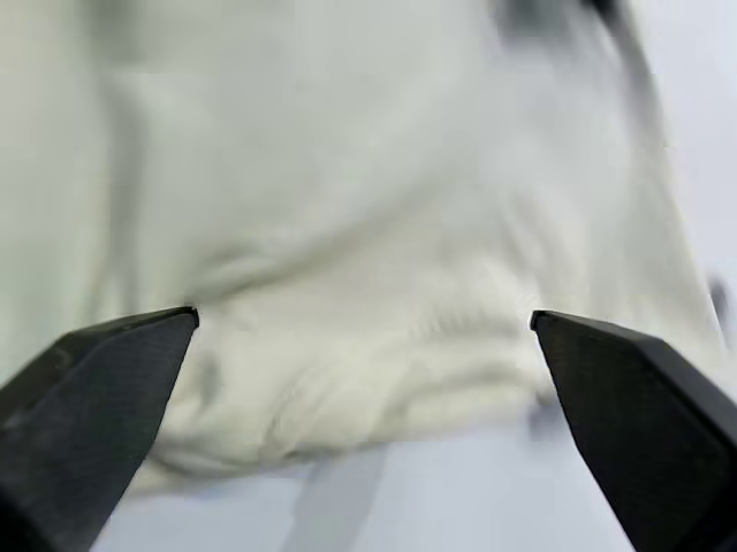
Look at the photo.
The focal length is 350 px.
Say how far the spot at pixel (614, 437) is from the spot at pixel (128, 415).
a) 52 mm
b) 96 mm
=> b
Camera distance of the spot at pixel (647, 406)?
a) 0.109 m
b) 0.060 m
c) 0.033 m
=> b
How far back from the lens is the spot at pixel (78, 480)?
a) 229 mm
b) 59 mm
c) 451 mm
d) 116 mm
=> b
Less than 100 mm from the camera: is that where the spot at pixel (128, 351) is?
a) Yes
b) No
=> a
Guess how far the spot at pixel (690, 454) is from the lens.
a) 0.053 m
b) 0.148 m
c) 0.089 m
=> a
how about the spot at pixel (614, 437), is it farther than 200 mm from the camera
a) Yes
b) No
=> b
